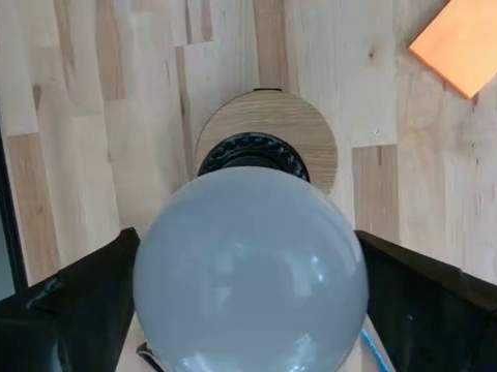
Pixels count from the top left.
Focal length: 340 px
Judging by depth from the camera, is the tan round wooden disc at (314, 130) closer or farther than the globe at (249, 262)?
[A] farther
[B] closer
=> A
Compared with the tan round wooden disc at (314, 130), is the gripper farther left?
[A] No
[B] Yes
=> B
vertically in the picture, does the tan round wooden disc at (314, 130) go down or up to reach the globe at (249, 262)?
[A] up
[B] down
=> B
